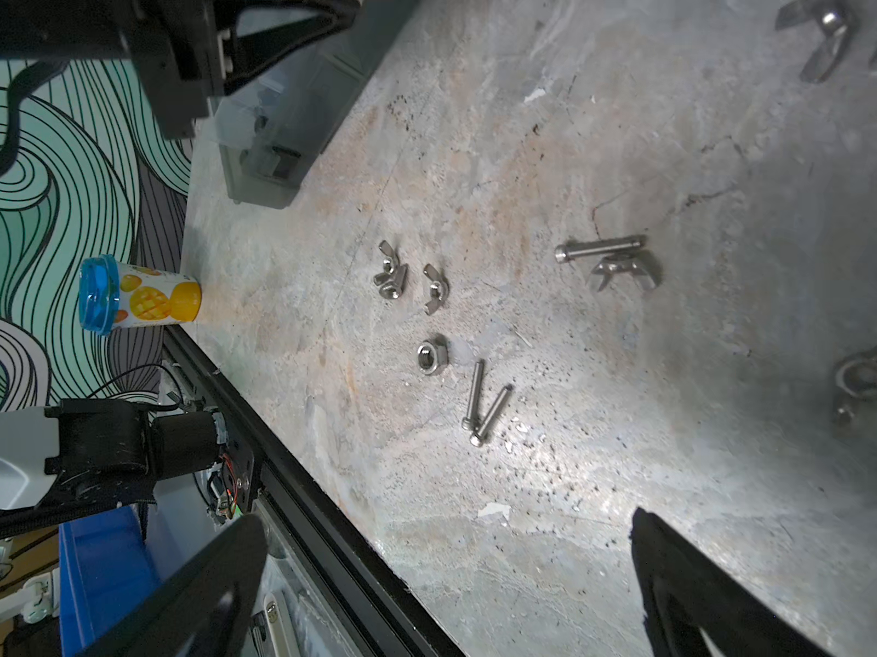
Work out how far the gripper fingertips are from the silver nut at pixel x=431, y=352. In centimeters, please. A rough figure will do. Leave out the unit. 14
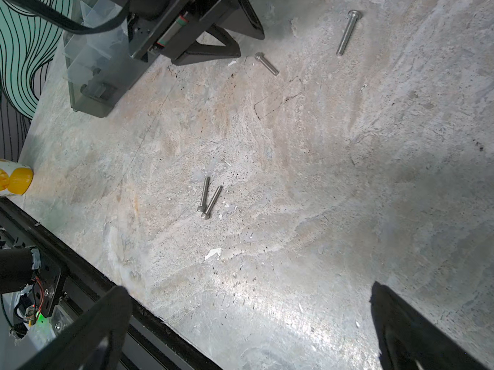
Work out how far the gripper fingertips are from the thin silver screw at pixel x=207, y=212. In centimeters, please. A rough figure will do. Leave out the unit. 17
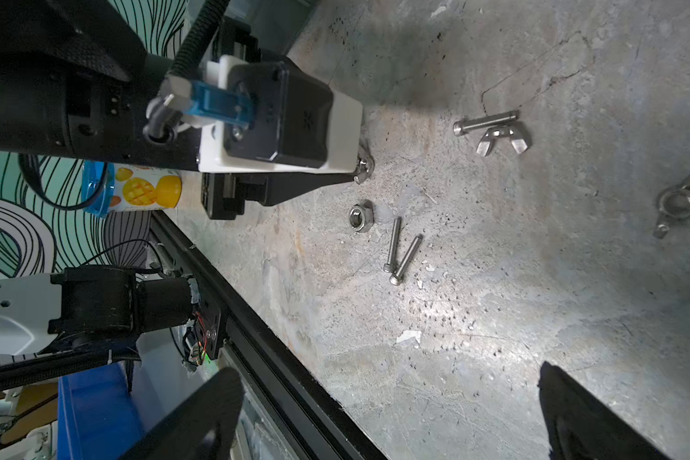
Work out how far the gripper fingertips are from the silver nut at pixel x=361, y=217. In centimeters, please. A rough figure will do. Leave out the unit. 15
